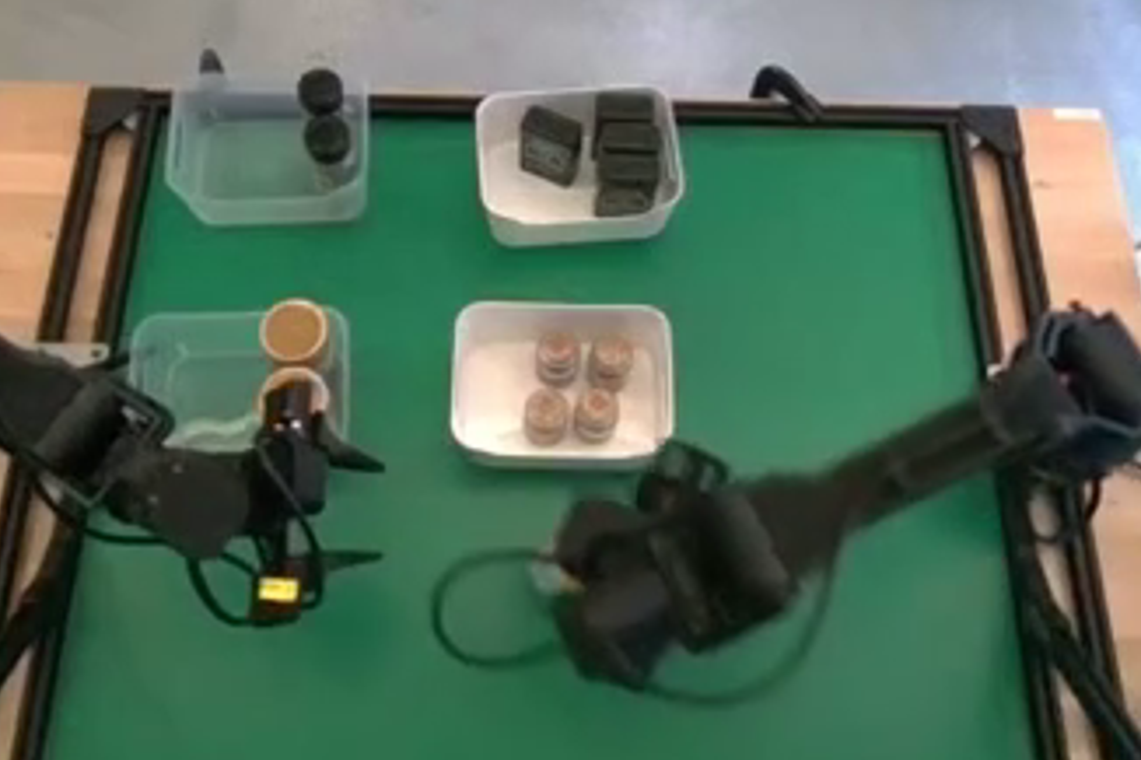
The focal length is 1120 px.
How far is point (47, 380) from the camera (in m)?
0.738
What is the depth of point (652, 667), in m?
0.793
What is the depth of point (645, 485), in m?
0.846
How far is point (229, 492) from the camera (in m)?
0.718
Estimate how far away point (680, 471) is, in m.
0.822
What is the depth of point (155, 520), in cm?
69.5
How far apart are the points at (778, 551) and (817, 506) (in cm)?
3.5
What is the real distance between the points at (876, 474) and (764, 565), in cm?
8.4
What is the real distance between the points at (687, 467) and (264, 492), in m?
0.306
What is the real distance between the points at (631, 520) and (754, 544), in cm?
14.9
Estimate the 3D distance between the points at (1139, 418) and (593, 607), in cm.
35.0
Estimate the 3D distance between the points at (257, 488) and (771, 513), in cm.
35.9
